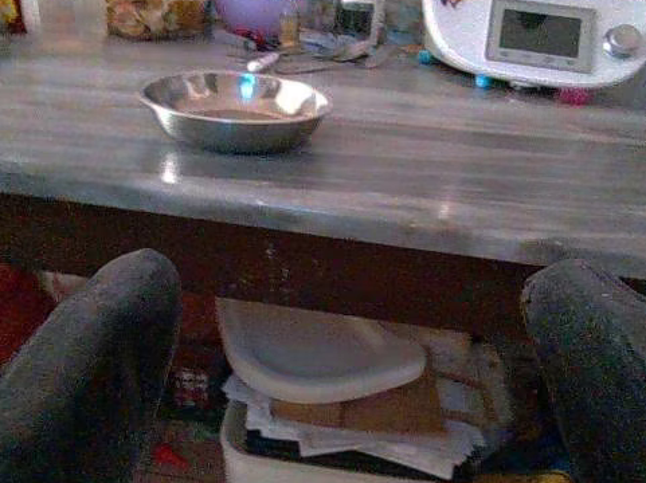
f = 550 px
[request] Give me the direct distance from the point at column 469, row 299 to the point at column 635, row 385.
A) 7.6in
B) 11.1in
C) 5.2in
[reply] B
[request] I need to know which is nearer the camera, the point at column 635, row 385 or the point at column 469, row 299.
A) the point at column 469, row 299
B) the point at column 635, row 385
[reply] B
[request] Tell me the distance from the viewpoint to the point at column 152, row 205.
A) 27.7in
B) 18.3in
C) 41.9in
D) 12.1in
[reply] D
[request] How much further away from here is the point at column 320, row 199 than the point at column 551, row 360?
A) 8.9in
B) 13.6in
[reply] A
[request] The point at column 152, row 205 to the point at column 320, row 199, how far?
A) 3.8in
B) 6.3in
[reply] A
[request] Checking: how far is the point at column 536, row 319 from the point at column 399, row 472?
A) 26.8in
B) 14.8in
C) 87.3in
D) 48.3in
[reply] A
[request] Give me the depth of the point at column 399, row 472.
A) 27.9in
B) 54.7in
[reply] A
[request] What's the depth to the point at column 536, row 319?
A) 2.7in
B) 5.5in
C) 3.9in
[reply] C
